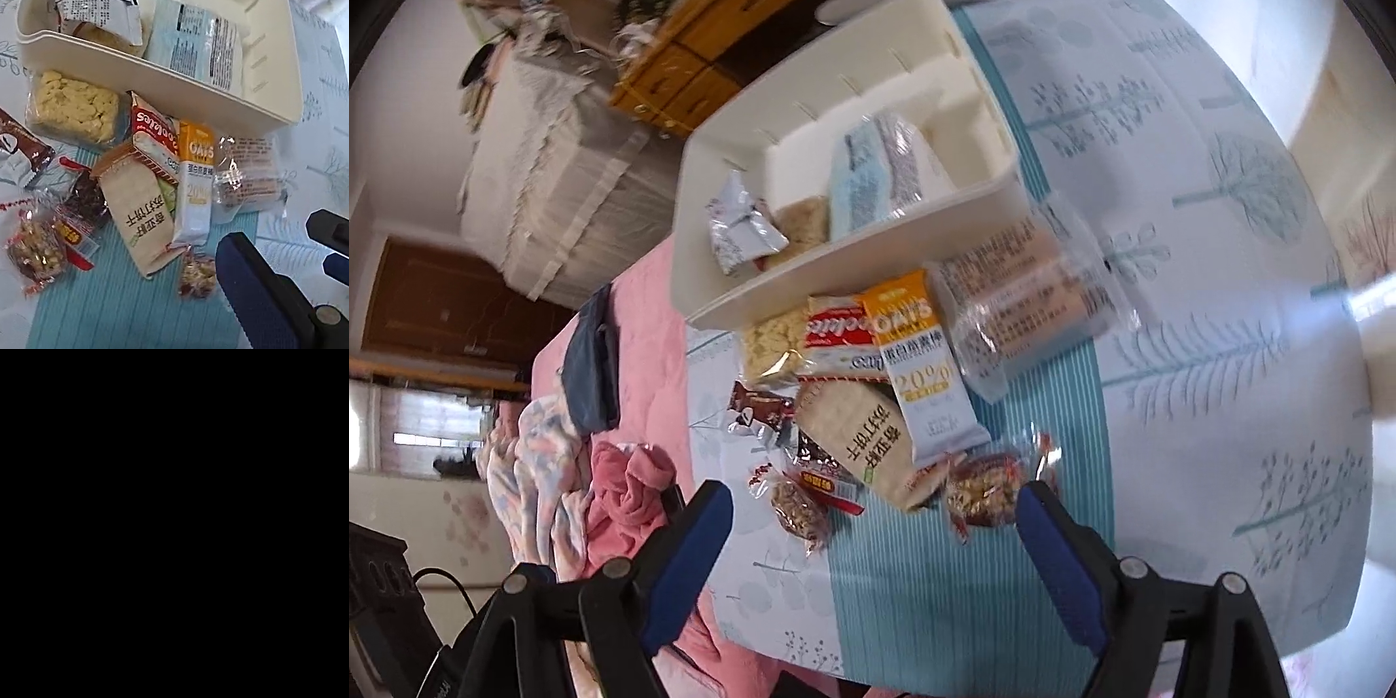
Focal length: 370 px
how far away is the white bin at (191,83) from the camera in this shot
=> Approximately 32.8 cm
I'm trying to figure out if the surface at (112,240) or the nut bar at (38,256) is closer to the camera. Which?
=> The nut bar at (38,256)
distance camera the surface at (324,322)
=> Approximately 8.1 cm
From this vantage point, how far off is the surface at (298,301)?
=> Approximately 8.8 cm
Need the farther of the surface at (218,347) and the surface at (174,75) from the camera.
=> The surface at (218,347)
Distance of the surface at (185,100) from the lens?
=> Approximately 36.3 cm
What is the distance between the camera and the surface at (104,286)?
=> Approximately 33.3 cm
